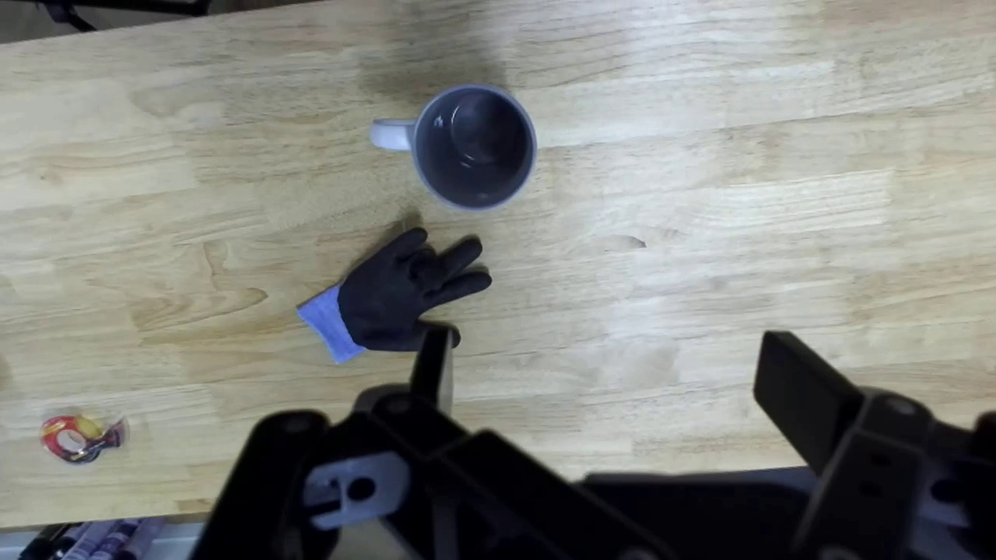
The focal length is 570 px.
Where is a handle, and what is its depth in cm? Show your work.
Location: (391, 134)
Edges: (369, 135), (411, 135)
Size in pixels = 411 - 369 = 42 px
Actual size: about 3.1 cm
Depth = focal length * actual size / size in pixels = 570 * 3.1 / 42 = 42.1 cm
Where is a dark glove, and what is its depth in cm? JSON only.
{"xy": [385, 306], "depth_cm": 54.8}
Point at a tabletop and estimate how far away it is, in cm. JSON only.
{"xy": [778, 273], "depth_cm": 54.5}
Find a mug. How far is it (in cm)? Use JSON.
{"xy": [474, 148], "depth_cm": 49.8}
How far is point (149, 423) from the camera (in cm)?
62.8
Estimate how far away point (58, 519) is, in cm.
68.5
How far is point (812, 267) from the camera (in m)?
0.54
